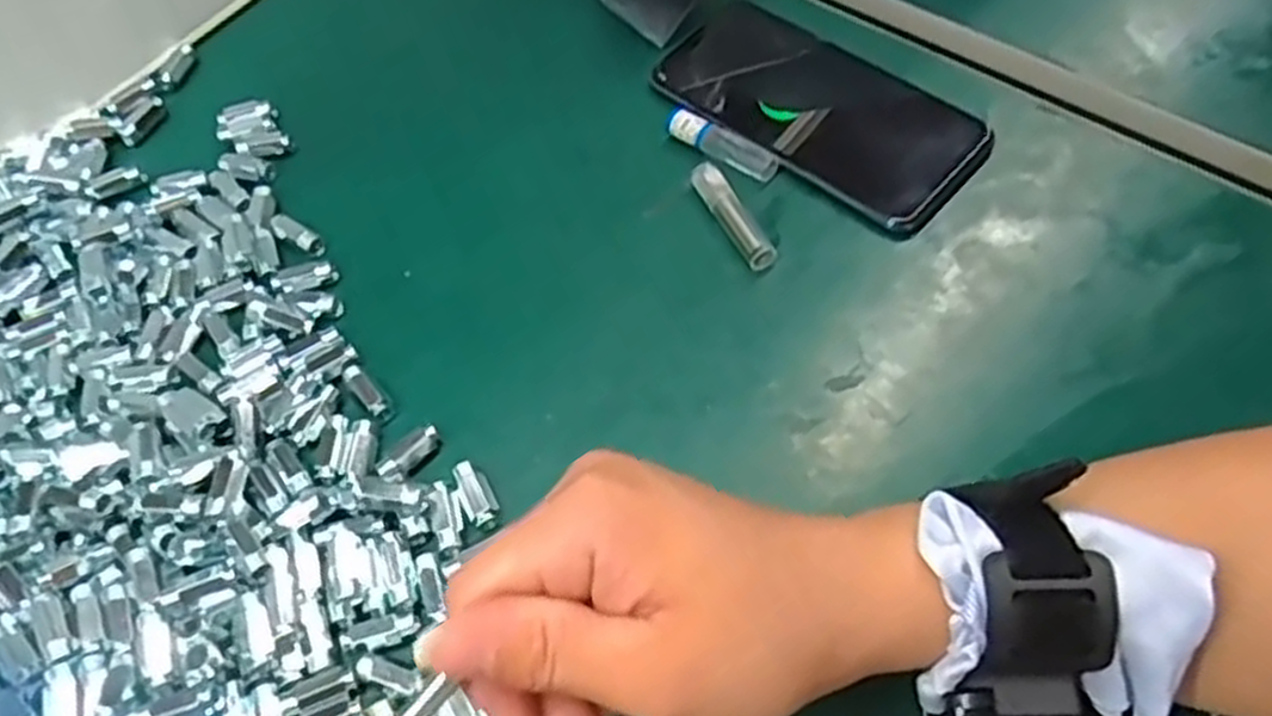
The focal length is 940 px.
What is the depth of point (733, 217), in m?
0.409
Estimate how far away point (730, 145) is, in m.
0.430
